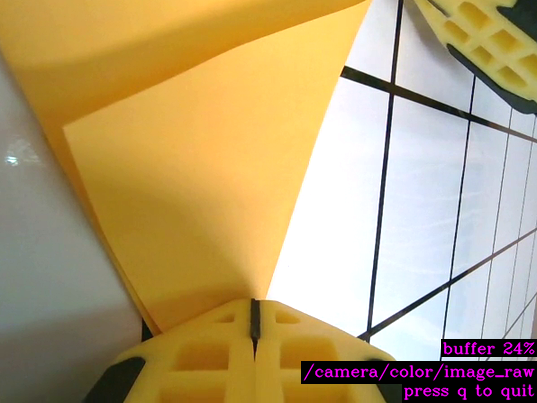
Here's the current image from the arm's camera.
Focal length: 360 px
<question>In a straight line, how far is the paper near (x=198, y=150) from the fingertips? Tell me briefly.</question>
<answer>The paper near (x=198, y=150) sits 4.7 cm from the gripper's fingertips.</answer>
